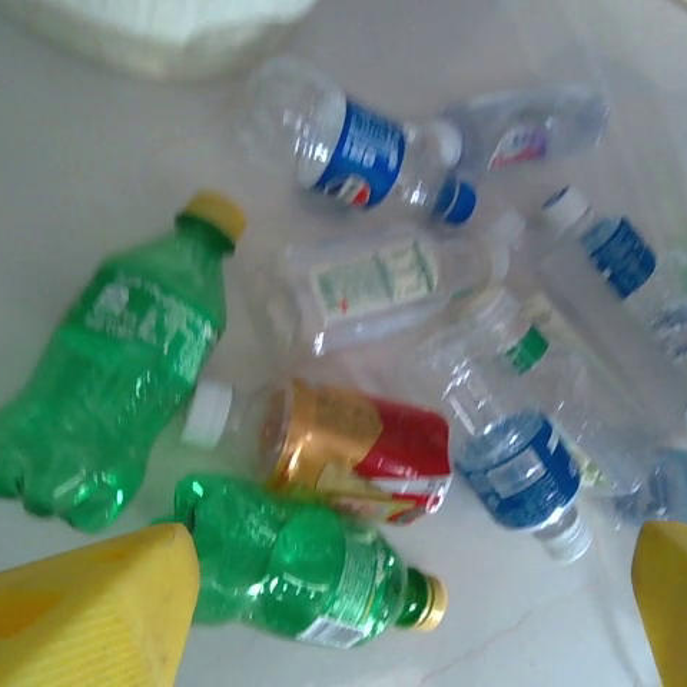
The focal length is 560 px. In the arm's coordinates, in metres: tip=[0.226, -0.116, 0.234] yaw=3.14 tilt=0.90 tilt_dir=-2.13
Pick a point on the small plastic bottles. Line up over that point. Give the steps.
Small plastic bottles: at (361, 150)
Where the gripper would land: (166, 521)
Error right in the image: about 0.071 m
Error up in the image: about 0.194 m
Image right, in the arm's axes = (cos(yaw), sin(yaw)) = (cos(3.14), sin(3.14)) = (-1.000, 0.002)
Image up, in the arm's axes = (-sin(yaw), cos(yaw)) = (-0.002, -1.000)
Move = error right * image right + error up * image up = 0.071 * (-1.000, 0.002) + 0.194 * (-0.002, -1.000) = (-0.071, -0.194) m
Target = tip + move = (0.226, -0.116) + (-0.071, -0.194) = (0.155, -0.310) m
Distance to move = sqrt((-0.071)^2 + (-0.194)^2) = 0.207 m
Lined up before moving (within 0.02 m)? 0.207 >= 0.02, so no
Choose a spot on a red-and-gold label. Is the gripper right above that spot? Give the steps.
Red-and-gold label: at (361, 450)
Where the gripper would land: (166, 521)
Error right in the image: about 0.074 m
Error up in the image: about 0.032 m
Image right, in the arm's axes = (cos(yaw), sin(yaw)) = (cos(3.14), sin(3.14)) = (-1.000, 0.002)
Image up, in the arm's axes = (-sin(yaw), cos(yaw)) = (-0.002, -1.000)
Move = error right * image right + error up * image up = 0.074 * (-1.000, 0.002) + 0.032 * (-0.002, -1.000) = (-0.074, -0.032) m
Target = tip + move = (0.226, -0.116) + (-0.074, -0.032) = (0.152, -0.148) m
Distance to move = sqrt((-0.074)^2 + (-0.032)^2) = 0.081 m
Lined up (within 0.02 m)? 0.081 >= 0.02, so no
